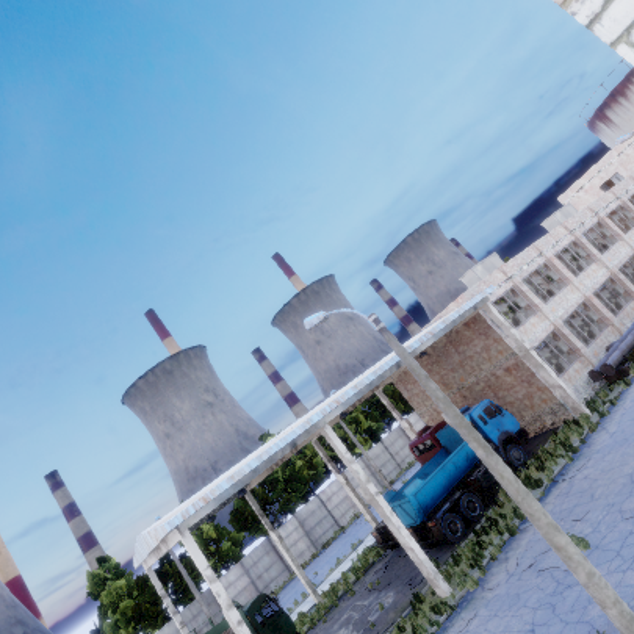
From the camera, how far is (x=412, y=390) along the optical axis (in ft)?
123

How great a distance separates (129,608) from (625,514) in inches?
1676

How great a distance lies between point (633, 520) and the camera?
16.1 m

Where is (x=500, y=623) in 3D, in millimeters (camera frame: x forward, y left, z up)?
(15921, -5370, -9118)

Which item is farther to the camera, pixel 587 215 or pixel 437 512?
pixel 587 215

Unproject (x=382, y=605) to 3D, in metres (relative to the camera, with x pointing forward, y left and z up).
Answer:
(23.24, -2.79, -12.76)

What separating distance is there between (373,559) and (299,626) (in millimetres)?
5732

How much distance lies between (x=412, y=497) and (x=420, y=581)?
343 centimetres

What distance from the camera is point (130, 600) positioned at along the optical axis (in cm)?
4545

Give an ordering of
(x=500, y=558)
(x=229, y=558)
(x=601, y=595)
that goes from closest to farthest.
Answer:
(x=601, y=595) → (x=500, y=558) → (x=229, y=558)

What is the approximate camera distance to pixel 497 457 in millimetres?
12120

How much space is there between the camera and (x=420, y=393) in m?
37.1

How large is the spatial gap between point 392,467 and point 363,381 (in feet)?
105

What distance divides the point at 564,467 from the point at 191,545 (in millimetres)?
16601

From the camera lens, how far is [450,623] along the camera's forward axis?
17873mm

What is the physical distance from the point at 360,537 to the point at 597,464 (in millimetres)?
22016

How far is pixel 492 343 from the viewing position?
30.7 m

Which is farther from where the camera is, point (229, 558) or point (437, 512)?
point (229, 558)

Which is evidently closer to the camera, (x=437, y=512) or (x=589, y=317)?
(x=437, y=512)

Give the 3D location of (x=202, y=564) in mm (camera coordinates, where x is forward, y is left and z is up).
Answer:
(17126, 3952, -8351)

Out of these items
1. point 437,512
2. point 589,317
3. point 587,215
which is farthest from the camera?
point 589,317

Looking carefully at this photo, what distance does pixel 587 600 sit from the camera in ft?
46.4

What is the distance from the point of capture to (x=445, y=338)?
33.1m
